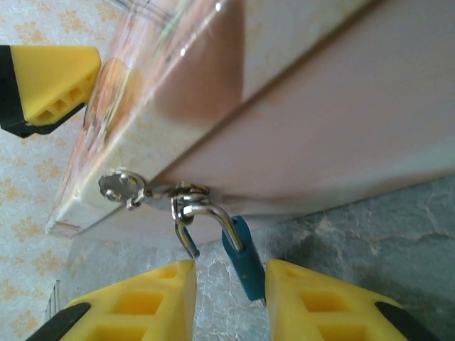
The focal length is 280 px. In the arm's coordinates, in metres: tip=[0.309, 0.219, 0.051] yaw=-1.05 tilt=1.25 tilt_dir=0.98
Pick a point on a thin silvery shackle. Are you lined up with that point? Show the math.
Thin silvery shackle: pixel (231, 231)
Spot straight below the gripper: (258, 276)
Gap right in the picture ≈ 0.005 m, ignoring height (the point only appears left of the landing spot because of the viewpoint)
Gap up in the picture ≈ 0.012 m
Picture right, in the arm's axes = (cos(yaw), sin(yaw)) = (cos(-1.05), sin(-1.05)) = (0.498, -0.867)
Picture up, in the arm's axes = (-sin(yaw), cos(yaw)) = (0.867, 0.498)
Move = gap right × picture right + gap up × picture up = 0.005 × (0.498, -0.867) + 0.012 × (0.867, 0.498) = (0.013, 0.002) m
Goal = tip + move = (0.309, 0.219) + (0.013, 0.002) = (0.322, 0.221) m
Distance to move = √(0.013² + 0.002²) = 0.013 m
Lined up (within 0.02 m)? 0.013 < 0.02, so yes
